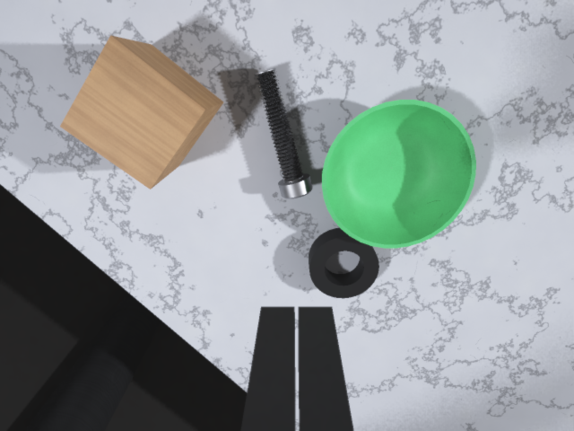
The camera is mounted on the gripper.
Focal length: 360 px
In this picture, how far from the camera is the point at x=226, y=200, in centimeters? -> 29.4
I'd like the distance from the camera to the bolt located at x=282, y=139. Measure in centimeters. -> 25.8
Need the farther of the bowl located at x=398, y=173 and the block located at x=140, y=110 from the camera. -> bowl
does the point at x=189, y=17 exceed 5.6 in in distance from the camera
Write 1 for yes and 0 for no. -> 1
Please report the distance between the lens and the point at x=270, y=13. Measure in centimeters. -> 24.5
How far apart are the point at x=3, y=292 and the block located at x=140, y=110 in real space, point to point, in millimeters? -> 531
